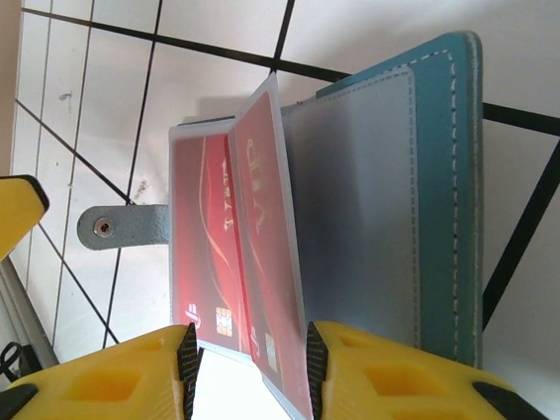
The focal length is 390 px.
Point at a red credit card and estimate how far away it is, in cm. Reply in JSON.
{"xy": [264, 212], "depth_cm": 11.0}
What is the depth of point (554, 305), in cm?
9.2
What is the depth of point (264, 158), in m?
0.10
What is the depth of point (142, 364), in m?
0.07
